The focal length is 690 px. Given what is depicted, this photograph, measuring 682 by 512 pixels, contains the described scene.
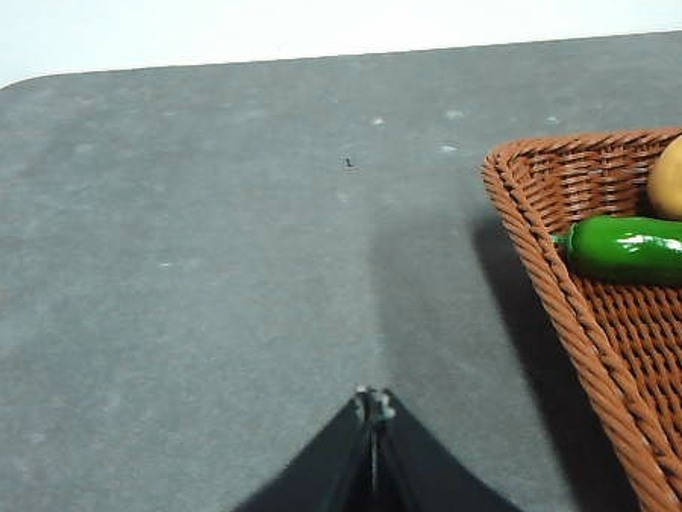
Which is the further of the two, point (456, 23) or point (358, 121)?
point (456, 23)

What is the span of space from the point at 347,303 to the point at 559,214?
0.125 meters

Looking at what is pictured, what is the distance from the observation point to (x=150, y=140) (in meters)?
0.571

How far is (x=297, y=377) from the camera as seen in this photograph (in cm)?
31.3

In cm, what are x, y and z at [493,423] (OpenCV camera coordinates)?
(6.3, 6.9, 28.0)

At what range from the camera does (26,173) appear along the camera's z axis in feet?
1.730

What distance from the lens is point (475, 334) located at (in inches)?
13.02

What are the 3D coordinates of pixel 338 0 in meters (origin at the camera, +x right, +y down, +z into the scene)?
(-0.002, -0.262, 0.716)

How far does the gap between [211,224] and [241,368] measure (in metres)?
0.145

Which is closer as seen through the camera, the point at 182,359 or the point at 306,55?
the point at 182,359

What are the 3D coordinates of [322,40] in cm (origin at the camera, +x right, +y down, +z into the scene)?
(-2.0, -22.8, 73.7)

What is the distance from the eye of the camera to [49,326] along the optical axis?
1.182 ft

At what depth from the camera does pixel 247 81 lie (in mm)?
694

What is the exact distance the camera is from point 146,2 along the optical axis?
27.87 inches

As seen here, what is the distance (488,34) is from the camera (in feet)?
2.433

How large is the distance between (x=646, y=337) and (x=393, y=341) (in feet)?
0.376

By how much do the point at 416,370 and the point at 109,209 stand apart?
0.849 ft

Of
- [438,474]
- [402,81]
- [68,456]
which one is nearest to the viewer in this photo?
[438,474]

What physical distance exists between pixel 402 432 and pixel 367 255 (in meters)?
0.293

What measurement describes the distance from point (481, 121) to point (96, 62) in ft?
1.369

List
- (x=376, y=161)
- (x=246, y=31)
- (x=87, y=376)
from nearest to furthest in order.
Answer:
1. (x=87, y=376)
2. (x=376, y=161)
3. (x=246, y=31)

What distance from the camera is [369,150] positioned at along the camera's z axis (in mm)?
526
